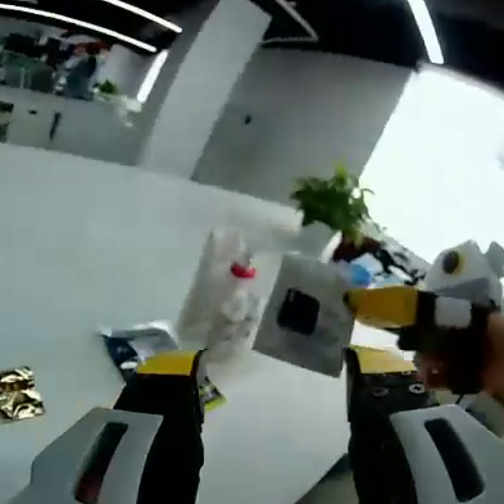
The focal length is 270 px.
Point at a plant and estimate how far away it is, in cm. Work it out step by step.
Pixel: (332, 200)
Edge pixels: (296, 185), (368, 212)
Size in pixels = √((368 − 296)² + (212 − 185)²) = 77 px
Actual size ≈ 32.1 cm
Distance from the camera = focal length × actual size / size in pixels = 270 × 32.1 / 77 = 112.6 cm
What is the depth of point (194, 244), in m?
0.688
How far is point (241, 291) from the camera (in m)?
0.347
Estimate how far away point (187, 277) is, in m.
0.537
